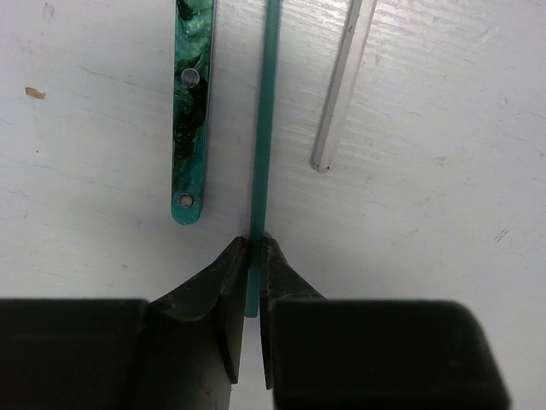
Between pixel (79, 289) and pixel (251, 55), the one more in the foreground is pixel (251, 55).
Measured from the camera, pixel (248, 159) sits behind pixel (177, 31) by 1.0 in.
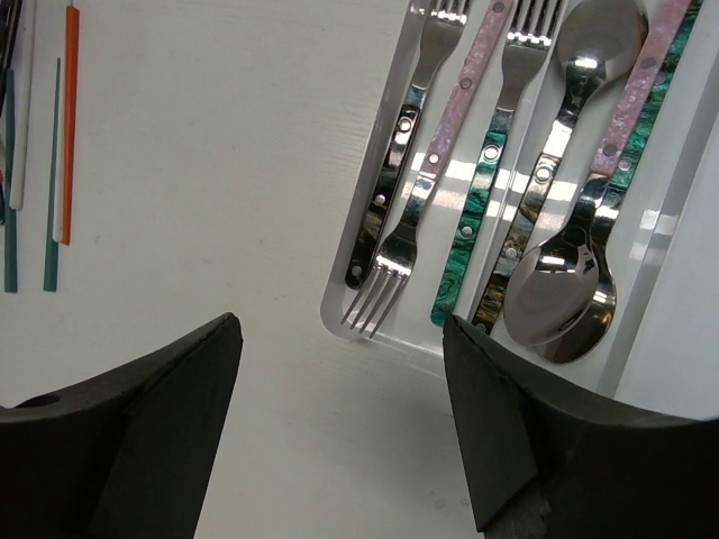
Between pixel (374, 481) and pixel (598, 359), the one more in the foreground is pixel (598, 359).
Measured from the camera, pixel (309, 129) sits behind pixel (145, 364) by 7.7 in.
